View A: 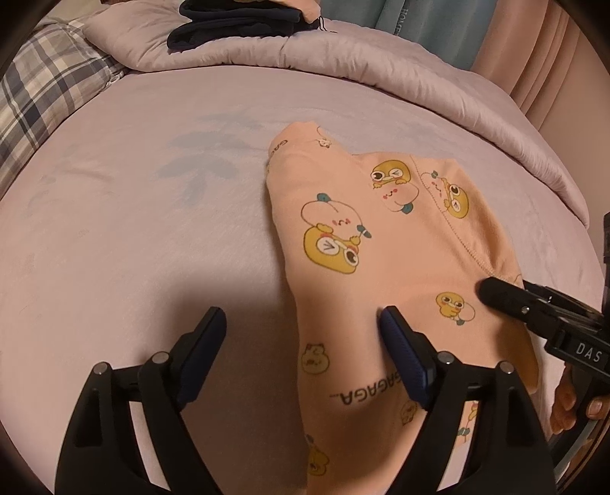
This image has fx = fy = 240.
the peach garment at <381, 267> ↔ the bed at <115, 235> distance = 167 millimeters
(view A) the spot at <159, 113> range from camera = 197 millimeters
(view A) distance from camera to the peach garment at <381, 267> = 115 millimeters
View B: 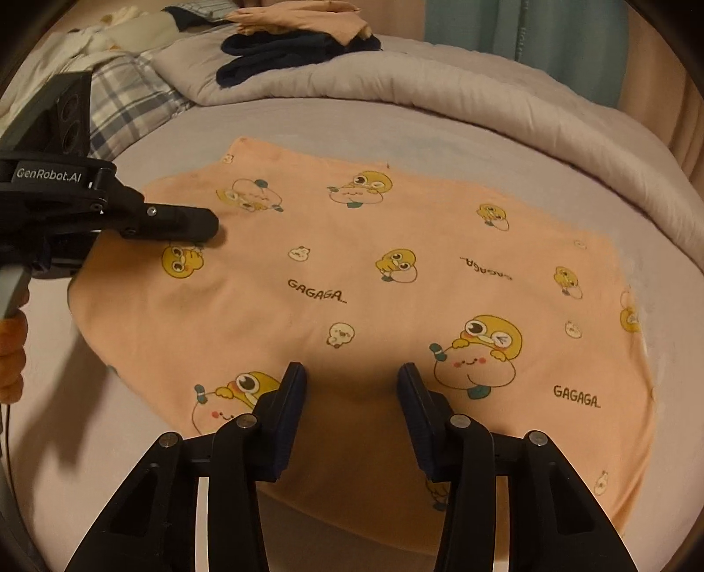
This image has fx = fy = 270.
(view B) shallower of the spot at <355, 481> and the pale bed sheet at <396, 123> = the spot at <355, 481>
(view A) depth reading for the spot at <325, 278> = 95 millimeters
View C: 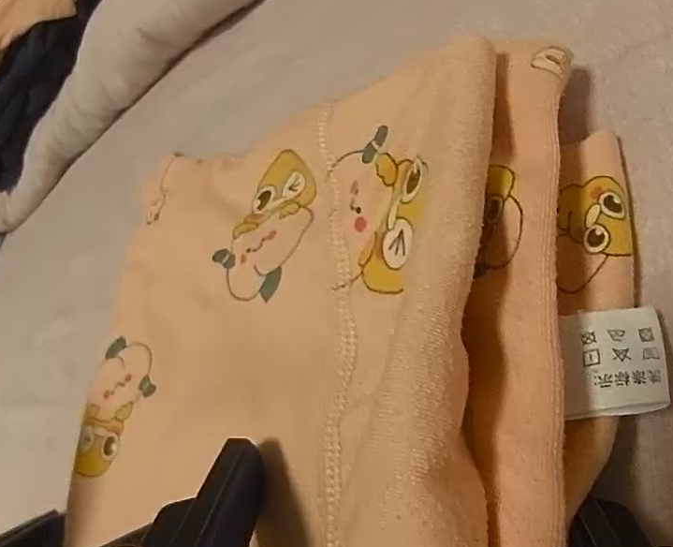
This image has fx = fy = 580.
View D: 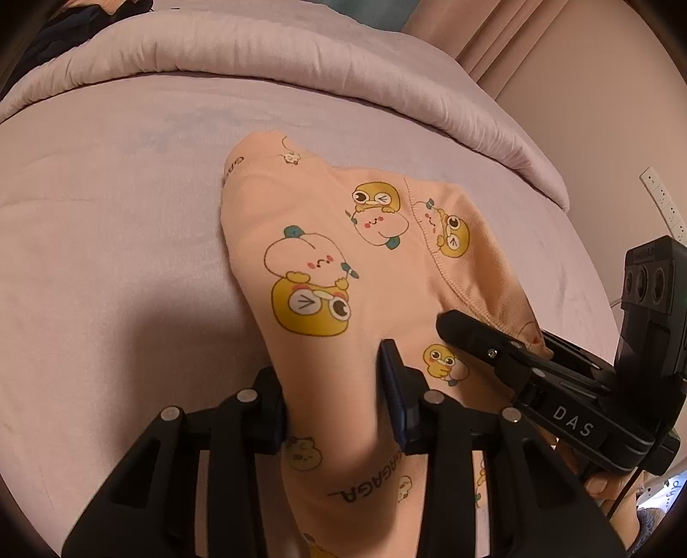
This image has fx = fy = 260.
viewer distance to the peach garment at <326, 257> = 111 millimeters
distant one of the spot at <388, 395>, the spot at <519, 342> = the spot at <519, 342>
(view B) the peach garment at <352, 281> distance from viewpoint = 133 millimeters
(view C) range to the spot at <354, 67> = 195 millimeters
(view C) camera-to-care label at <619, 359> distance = 80 millimeters
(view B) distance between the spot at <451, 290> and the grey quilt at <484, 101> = 241 millimeters
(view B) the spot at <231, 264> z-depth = 137 millimeters
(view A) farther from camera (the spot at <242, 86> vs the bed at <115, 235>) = the spot at <242, 86>
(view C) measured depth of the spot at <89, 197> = 370 millimeters
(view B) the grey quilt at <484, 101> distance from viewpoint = 203 millimeters
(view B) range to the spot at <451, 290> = 126 millimeters
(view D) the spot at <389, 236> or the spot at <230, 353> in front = the spot at <230, 353>
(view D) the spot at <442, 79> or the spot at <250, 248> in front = the spot at <250, 248>
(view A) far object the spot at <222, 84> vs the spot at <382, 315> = the spot at <222, 84>
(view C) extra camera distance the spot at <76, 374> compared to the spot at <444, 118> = 156 millimeters
